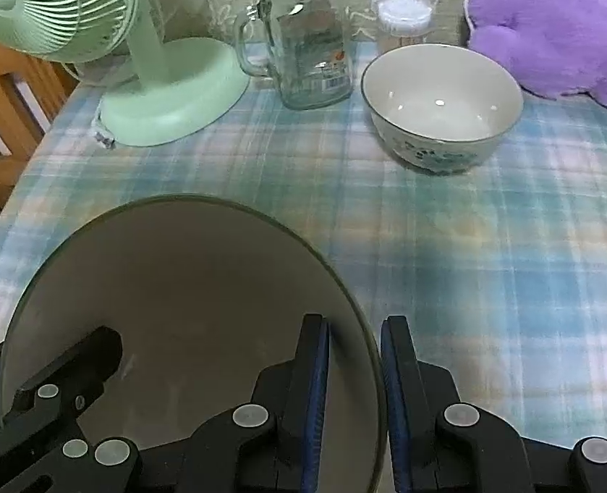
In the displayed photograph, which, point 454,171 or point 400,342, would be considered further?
point 454,171

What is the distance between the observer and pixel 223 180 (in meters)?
0.38

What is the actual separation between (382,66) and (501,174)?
0.14m

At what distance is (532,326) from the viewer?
0.897ft

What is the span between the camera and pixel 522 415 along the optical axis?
243mm

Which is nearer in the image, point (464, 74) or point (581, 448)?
point (581, 448)

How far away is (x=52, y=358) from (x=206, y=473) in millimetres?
99

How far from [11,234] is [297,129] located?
0.30 metres

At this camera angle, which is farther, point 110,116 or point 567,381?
point 110,116

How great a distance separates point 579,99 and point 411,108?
208 mm

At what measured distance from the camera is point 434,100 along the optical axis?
0.36 meters

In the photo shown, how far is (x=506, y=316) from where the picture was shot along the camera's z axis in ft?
0.92

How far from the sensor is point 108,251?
144mm

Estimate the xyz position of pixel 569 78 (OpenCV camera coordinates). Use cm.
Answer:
(26.1, -16.4, 36.0)

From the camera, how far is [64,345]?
14.0 cm

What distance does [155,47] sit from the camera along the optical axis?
0.40 m

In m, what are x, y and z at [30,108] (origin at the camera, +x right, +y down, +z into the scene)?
(-0.478, -0.225, 0.639)

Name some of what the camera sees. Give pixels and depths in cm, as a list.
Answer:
- small bowl (442, 108): 35.6 cm
- table (572, 271): 28.9 cm
- jar (308, 40): 34.7 cm
